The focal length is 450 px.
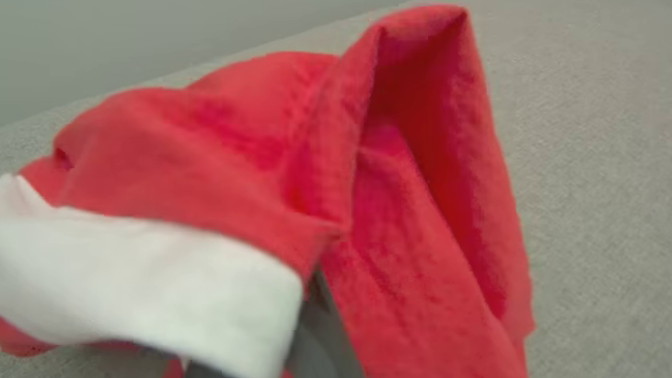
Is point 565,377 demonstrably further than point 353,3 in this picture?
No

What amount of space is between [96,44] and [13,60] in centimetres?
10.0

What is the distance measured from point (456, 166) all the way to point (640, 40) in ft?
1.584

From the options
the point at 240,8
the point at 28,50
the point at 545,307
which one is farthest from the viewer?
the point at 240,8

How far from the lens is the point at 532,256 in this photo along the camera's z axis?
0.773ft

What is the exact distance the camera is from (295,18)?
0.786m

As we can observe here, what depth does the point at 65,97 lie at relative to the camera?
1.776 feet

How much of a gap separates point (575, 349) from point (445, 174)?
0.409 feet

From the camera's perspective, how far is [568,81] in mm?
392

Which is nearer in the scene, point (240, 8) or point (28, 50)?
point (28, 50)

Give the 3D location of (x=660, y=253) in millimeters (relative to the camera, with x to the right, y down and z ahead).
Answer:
(173, 35, 257)

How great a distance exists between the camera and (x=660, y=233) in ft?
0.886

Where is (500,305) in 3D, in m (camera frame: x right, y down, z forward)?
(0.045, 0.033, 0.130)

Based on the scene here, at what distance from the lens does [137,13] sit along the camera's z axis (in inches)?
21.82

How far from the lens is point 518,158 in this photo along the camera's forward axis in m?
0.296

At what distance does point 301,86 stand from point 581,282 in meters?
0.185

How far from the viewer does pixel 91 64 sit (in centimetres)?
54.4

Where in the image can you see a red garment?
(411, 257)
